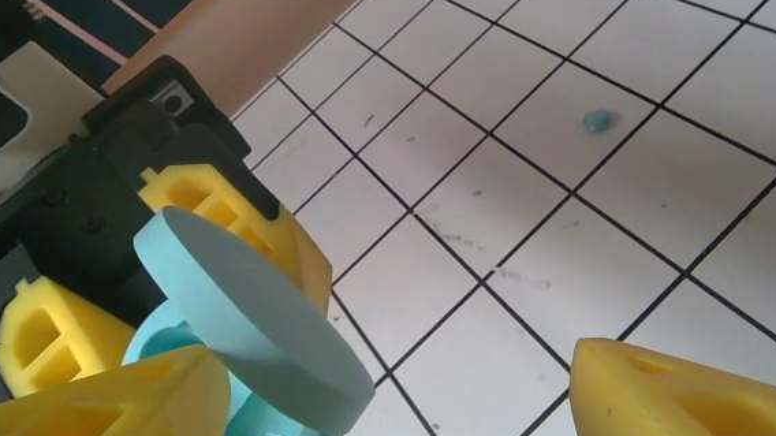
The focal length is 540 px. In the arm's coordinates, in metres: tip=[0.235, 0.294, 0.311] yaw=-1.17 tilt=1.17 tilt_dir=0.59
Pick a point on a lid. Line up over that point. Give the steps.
Lid: at (238, 302)
Going straight down, the gripper lands: below the picture
Offset right in the picture ≈ -0.020 m
Offset up in the picture ≈ 0.007 m
Picture right, in the arm's axes = (cos(yaw), sin(yaw)) = (cos(-1.17), sin(-1.17)) = (0.390, -0.921)
Picture up, in the arm's axes = (-sin(yaw), cos(yaw)) = (0.921, 0.390)
Move = offset right × picture right + offset up × picture up = -0.020 × (0.390, -0.921) + 0.007 × (0.921, 0.390) = (-0.001, 0.021) m
Target = tip + move = (0.235, 0.294) + (-0.001, 0.021) = (0.234, 0.315) m
Distance to move = √((-0.001)² + 0.021²) = 0.021 m
Lined up to begin with (within 0.02 m)? 0.021 ≥ 0.02, so no
